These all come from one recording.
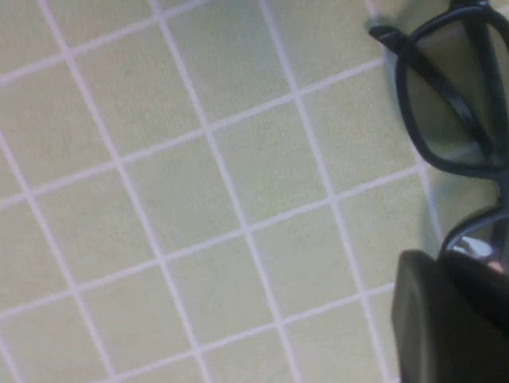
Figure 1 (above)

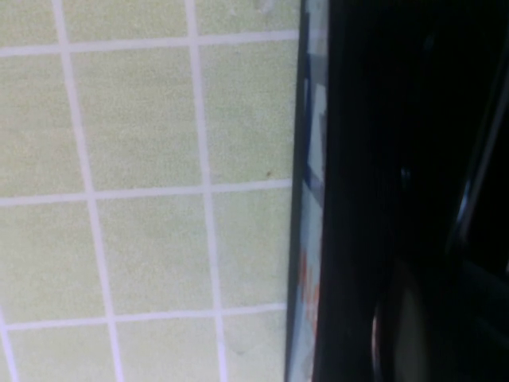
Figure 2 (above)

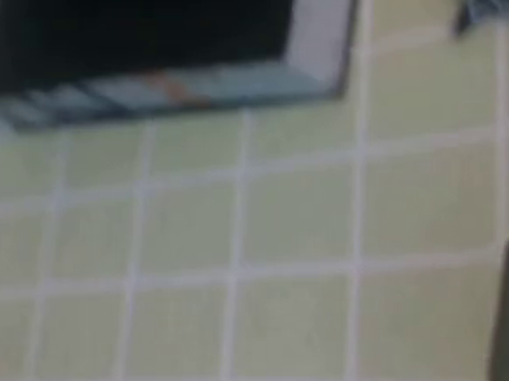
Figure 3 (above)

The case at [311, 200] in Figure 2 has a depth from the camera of 157 millimeters.
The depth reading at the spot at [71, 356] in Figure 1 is 222 millimeters.
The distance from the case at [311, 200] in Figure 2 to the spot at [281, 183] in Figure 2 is 13 millimeters.
